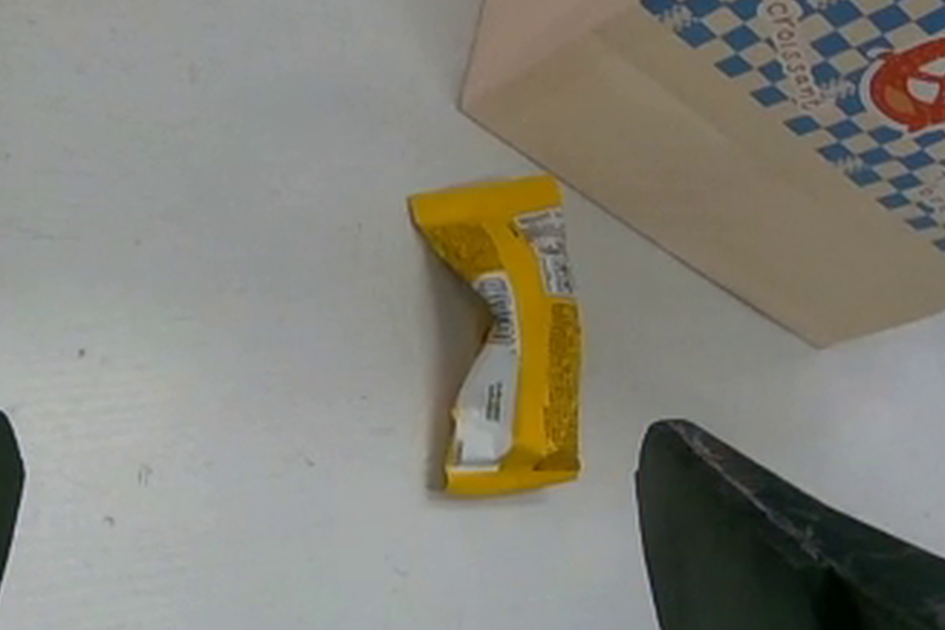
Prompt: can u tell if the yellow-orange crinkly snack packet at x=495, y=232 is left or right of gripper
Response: right

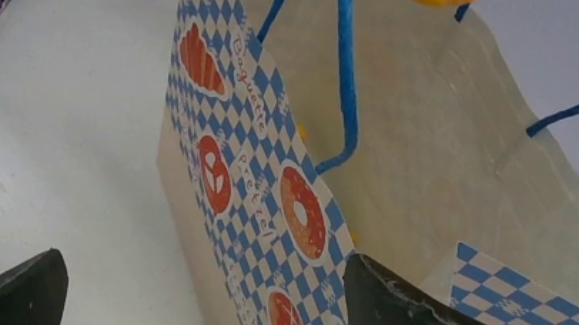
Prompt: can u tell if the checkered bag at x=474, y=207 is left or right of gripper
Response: right

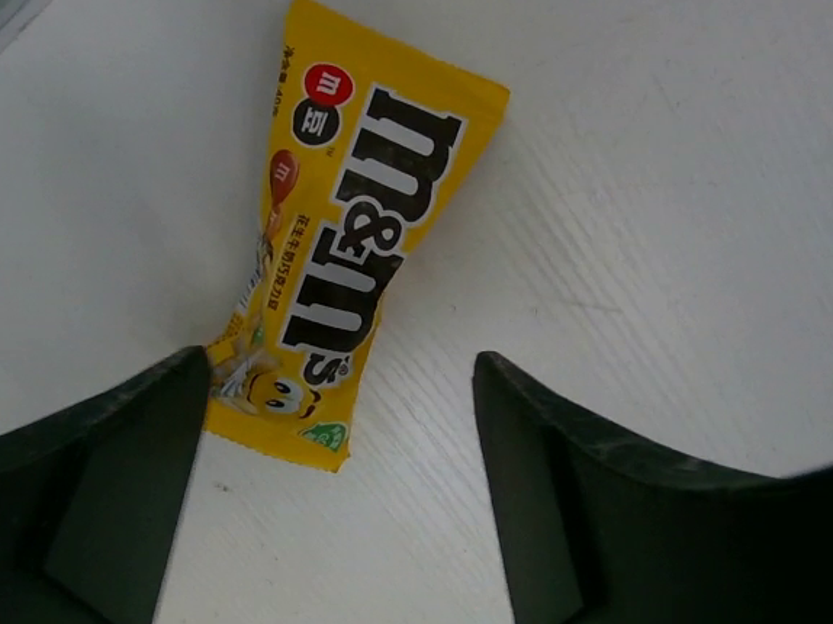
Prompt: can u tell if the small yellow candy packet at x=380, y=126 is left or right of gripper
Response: right

